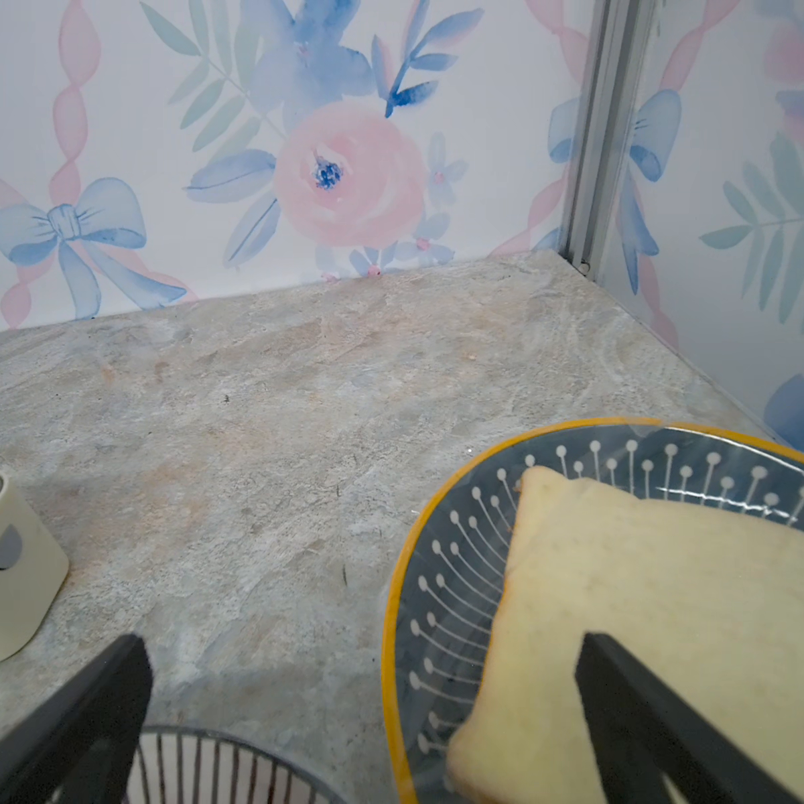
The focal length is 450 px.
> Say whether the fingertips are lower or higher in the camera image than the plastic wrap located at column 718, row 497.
lower
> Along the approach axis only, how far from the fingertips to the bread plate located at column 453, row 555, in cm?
7.6
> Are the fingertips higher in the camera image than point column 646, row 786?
yes
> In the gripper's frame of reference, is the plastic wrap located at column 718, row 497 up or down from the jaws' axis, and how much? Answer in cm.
3.6 down
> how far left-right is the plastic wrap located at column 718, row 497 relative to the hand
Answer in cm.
15.1 to the right
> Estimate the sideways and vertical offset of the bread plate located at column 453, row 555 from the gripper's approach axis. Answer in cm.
3.1 to the right, 4.6 down
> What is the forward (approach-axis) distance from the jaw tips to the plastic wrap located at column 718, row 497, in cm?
9.8
